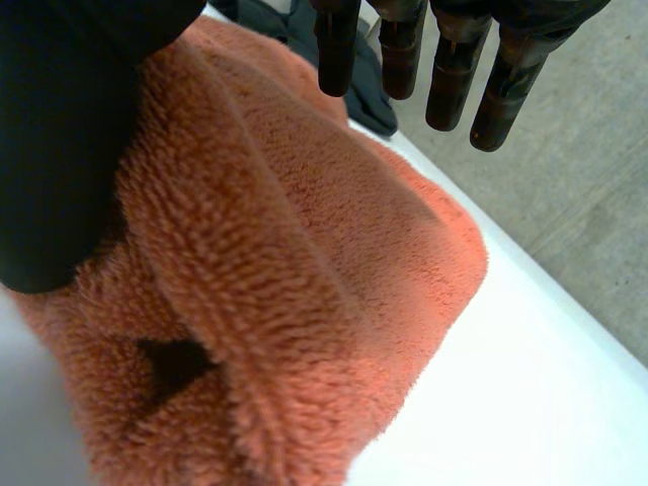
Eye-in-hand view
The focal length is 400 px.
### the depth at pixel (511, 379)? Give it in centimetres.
23.3

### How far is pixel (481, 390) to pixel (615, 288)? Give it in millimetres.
500

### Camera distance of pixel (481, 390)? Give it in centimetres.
20.2

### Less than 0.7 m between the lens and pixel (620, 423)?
Yes.

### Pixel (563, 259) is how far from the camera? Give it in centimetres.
61.2

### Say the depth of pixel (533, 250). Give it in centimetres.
64.1

